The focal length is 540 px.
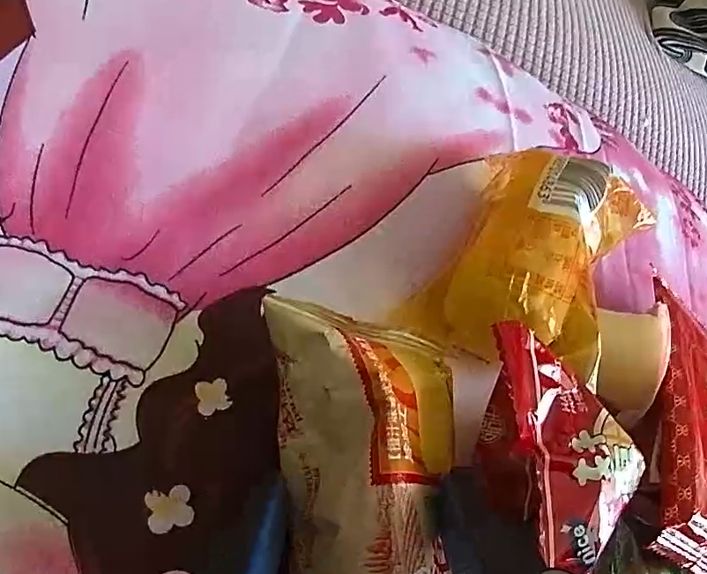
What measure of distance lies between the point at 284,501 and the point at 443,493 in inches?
1.34

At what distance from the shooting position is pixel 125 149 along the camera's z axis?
0.153m

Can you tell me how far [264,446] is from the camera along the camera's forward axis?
133 millimetres

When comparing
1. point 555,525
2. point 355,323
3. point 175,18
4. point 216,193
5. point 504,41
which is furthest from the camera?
point 504,41

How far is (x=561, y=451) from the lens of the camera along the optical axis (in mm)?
112

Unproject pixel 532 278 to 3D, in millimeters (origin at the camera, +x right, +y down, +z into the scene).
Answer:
(50, -3, 145)

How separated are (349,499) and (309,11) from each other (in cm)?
20.8

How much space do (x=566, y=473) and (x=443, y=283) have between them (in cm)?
7.1

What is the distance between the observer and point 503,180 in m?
0.172

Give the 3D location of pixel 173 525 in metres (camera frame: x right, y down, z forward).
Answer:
(-0.044, 0.056, 0.115)

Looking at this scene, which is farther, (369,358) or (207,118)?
(207,118)

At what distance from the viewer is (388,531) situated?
0.098 metres

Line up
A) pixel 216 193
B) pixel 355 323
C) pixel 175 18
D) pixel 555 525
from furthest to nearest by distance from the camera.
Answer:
pixel 175 18, pixel 216 193, pixel 355 323, pixel 555 525

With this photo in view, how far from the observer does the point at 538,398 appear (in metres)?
0.117

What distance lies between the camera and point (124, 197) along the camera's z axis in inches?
5.79

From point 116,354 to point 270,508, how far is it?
0.192 feet

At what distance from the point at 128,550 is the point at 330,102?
16.5 centimetres

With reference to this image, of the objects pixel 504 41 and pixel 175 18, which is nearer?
pixel 175 18

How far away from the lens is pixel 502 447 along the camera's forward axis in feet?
0.376

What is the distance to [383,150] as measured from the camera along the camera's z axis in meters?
0.198

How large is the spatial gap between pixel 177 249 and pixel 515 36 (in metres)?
0.266

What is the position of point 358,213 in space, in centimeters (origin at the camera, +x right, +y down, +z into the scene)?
(0.2, -2.5, 18.1)

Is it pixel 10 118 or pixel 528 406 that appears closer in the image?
pixel 528 406
